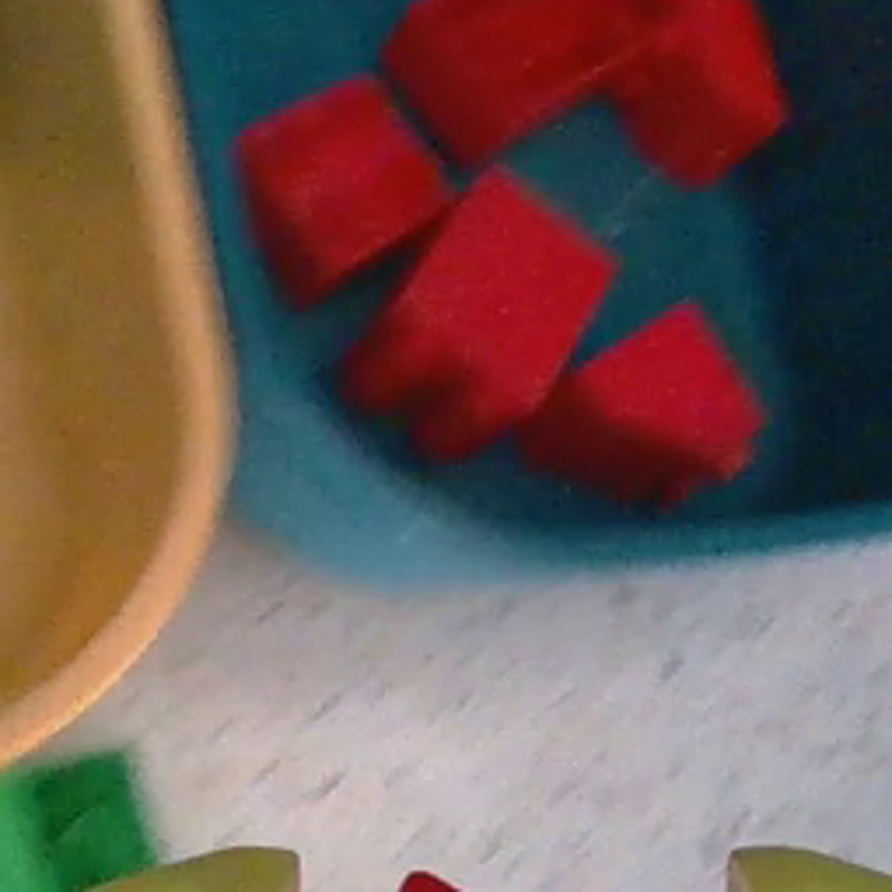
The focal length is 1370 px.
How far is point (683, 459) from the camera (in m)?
0.26
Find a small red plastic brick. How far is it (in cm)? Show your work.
Position in the image: (341, 187)
Endpoints: (299, 103), (377, 259)
Size in pixels = sqrt((377 - 299)^2 + (259 - 103)^2) = 174 px
Real size: about 3.3 cm
Distance from the camera = focal length * real size / size in pixels = 1370 * 3.3 / 174 = 26.0 cm
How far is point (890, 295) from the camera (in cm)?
28.5
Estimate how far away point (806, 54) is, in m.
0.31
